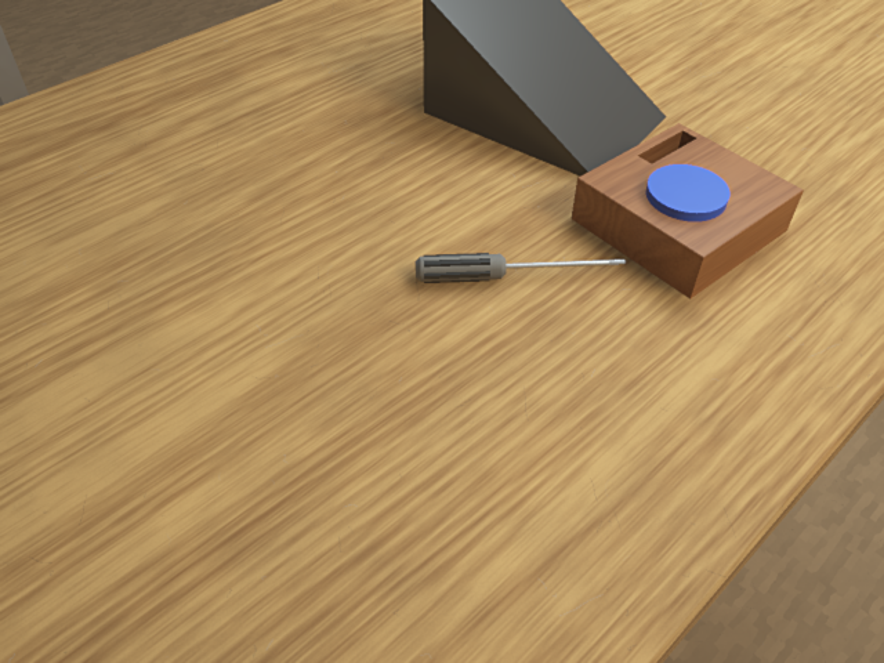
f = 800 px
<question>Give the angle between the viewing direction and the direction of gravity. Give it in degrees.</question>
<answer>43</answer>
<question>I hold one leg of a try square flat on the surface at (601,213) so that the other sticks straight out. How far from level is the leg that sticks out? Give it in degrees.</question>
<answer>0</answer>
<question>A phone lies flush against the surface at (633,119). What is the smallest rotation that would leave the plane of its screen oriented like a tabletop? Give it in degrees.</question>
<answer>32</answer>
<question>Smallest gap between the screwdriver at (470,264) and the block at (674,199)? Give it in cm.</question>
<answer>1.3</answer>
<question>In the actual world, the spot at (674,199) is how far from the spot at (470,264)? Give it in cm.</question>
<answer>13.0</answer>
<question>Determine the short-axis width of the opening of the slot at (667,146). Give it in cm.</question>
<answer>1.2</answer>
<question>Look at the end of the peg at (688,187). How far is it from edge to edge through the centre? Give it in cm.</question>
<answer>4.9</answer>
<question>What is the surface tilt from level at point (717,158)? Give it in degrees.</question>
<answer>0</answer>
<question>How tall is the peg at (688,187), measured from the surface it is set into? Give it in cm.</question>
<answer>0.7</answer>
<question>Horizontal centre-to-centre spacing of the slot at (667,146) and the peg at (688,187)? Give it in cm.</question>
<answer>5.4</answer>
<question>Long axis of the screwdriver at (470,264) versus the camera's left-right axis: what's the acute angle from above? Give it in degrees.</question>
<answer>3</answer>
